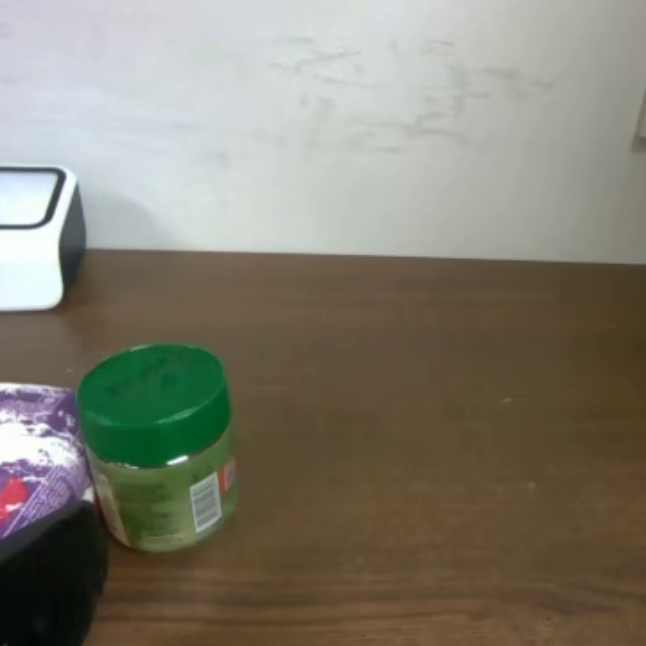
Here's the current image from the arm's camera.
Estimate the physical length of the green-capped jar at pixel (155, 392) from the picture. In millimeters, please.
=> 100 millimetres
